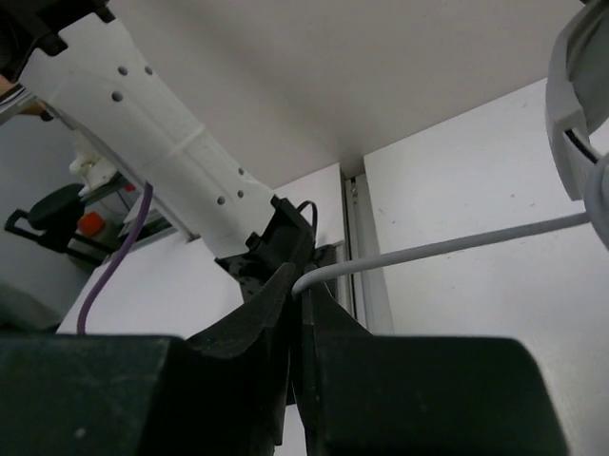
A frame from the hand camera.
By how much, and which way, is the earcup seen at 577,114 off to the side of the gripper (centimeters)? 9.9 right
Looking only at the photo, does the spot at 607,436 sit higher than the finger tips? no
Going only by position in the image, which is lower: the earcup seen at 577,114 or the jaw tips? the jaw tips
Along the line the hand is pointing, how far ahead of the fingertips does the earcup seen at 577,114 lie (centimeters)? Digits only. 3.3
